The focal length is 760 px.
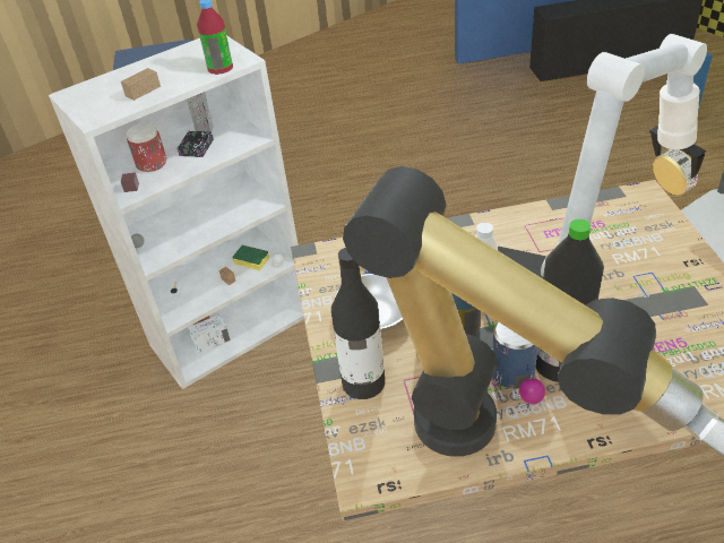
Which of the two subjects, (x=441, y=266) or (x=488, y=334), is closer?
(x=441, y=266)

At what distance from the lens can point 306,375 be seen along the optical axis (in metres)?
2.521

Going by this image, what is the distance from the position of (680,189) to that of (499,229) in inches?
14.16

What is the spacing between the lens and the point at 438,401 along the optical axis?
112.9cm

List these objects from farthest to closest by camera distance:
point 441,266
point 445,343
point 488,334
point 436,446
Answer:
point 488,334, point 436,446, point 445,343, point 441,266

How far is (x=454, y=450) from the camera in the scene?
1183 millimetres

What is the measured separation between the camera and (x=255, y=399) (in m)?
2.461

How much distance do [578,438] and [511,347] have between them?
0.178 meters

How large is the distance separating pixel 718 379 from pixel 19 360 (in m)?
2.296

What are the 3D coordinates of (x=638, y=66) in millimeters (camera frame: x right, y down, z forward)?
(389, -289, 1063)

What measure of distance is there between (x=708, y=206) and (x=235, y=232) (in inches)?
56.48

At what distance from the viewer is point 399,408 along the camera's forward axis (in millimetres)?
1275

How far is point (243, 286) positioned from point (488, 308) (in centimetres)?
160.5

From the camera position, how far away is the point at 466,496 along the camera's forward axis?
214.9 centimetres

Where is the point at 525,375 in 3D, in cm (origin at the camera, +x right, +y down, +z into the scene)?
(27.3, 17.3, 126.1)

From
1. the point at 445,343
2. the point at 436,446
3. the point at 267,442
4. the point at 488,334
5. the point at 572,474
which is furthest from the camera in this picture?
the point at 267,442

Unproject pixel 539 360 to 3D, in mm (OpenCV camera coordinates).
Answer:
(302, 152, 1290)

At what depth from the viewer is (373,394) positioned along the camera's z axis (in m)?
1.293

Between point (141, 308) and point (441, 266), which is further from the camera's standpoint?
point (141, 308)

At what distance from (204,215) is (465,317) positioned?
4.269ft

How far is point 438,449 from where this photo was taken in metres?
1.194

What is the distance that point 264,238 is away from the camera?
104.34 inches

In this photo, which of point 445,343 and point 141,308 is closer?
point 445,343
